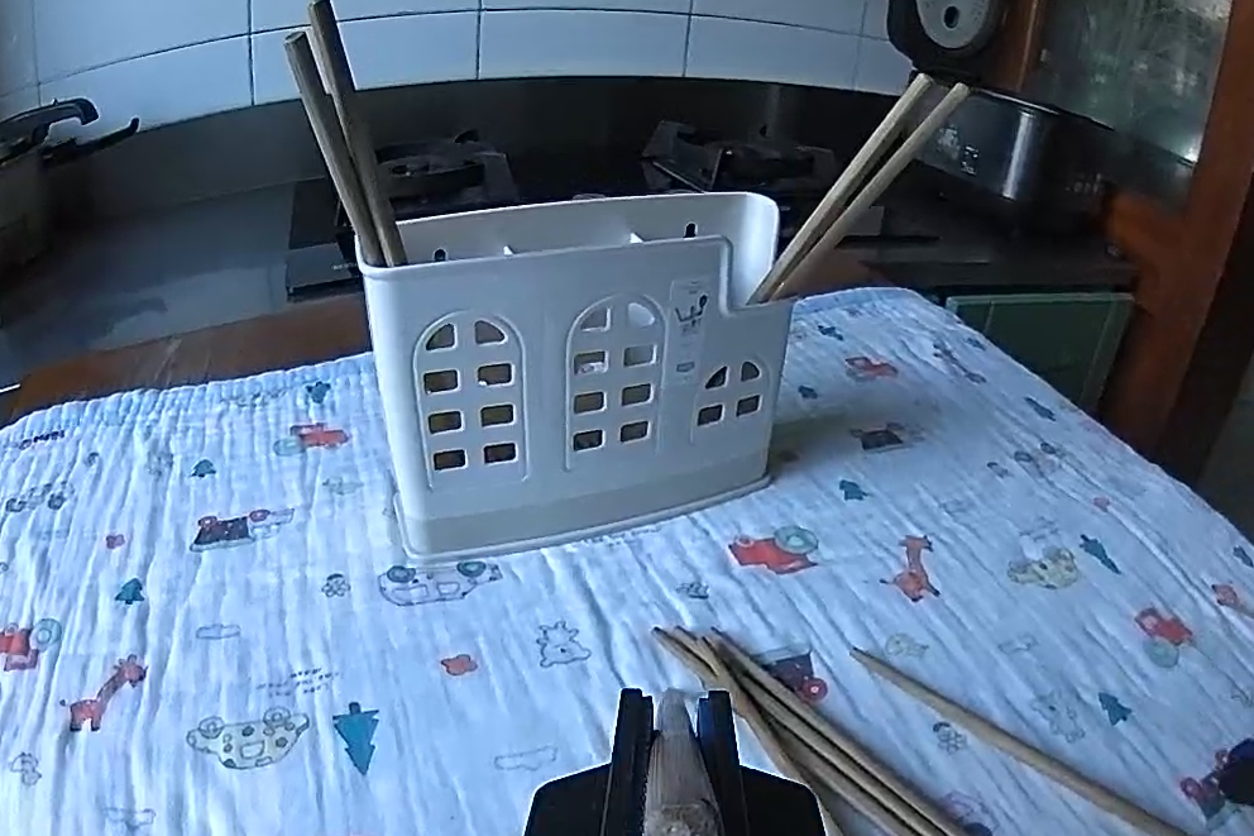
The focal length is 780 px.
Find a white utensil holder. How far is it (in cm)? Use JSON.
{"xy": [578, 368], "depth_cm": 32.0}
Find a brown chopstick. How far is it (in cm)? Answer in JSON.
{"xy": [676, 789], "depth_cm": 9.5}
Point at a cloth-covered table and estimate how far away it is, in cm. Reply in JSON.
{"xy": [164, 663], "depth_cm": 28.3}
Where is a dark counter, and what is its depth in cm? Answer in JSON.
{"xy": [76, 309], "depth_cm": 59.8}
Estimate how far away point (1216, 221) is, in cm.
86.5
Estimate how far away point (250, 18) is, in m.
0.780
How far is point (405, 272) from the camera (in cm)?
26.6
